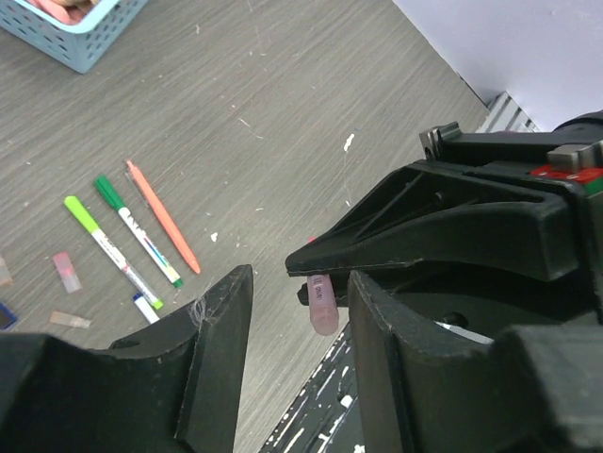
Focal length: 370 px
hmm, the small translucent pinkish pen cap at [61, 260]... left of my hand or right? left
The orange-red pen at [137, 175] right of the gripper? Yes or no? no
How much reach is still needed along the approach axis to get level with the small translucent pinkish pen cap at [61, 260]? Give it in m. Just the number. 0.116
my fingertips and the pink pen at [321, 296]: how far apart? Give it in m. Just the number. 0.016
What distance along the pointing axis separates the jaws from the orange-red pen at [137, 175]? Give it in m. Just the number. 0.213
